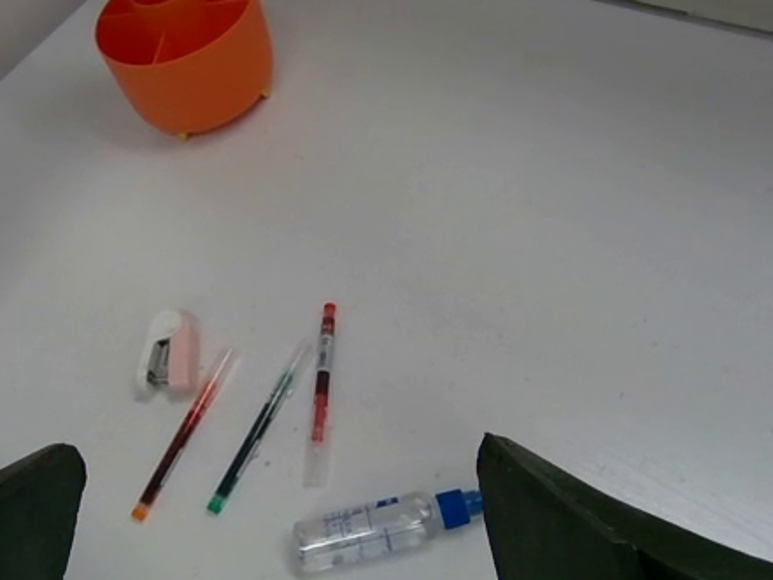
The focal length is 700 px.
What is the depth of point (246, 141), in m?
0.633
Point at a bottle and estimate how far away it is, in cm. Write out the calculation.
Location: (391, 526)
Endpoints: (381, 502), (394, 553)
Apparent span = sqrt((394 - 381)^2 + (553 - 502)^2) = 53 px
Actual span ≈ 3.2 cm
Depth = focal length * actual span / apparent span = 700 * 3.2 / 53 = 42.3 cm
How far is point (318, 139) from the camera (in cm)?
61.3
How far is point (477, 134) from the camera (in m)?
0.575
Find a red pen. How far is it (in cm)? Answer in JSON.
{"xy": [318, 470], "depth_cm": 46.8}
